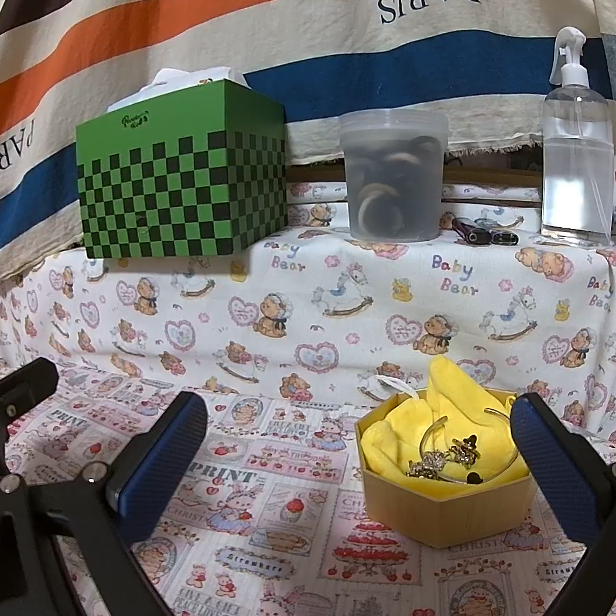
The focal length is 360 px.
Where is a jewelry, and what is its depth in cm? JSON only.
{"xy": [444, 461], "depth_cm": 21.0}
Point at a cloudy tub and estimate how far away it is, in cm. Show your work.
Position in the image: (393, 174)
Opposite edges: (345, 175), (442, 175)
Span in pixels = 442 - 345 = 97 px
Real span ~ 7.8 cm
Distance from the camera = focal length * real span / span in pixels = 360 * 7.8 / 97 = 28.9 cm
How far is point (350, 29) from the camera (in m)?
0.292
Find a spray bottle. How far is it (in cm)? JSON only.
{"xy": [575, 152], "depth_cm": 26.3}
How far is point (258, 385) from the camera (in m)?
0.315
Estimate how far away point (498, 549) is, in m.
0.150
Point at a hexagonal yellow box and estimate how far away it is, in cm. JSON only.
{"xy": [444, 503], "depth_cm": 14.8}
